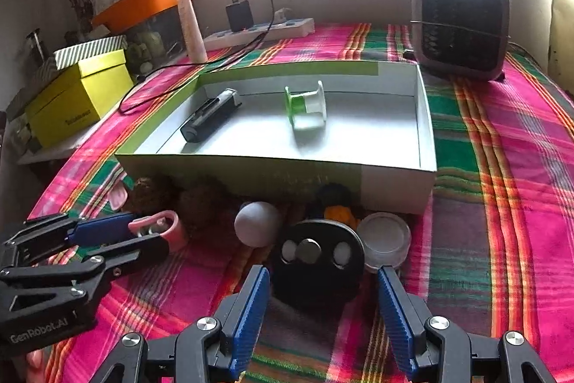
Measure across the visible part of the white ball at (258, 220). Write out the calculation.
Actual span ≈ 2.5 cm
Endpoints: (249, 246), (265, 202)
Span in the image = √((265 − 249)² + (246 − 202)²) = 47 px
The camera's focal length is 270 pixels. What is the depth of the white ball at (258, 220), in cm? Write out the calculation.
Depth = focal length × actual span / span in the image = 270 × 2.5 / 47 = 14.4 cm
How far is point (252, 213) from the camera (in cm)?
13.3
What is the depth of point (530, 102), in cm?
22.6
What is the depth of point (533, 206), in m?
0.139
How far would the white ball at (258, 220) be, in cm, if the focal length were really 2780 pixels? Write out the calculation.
Depth = focal length × actual span / span in the image = 2780 × 2.5 / 47 = 147.9 cm
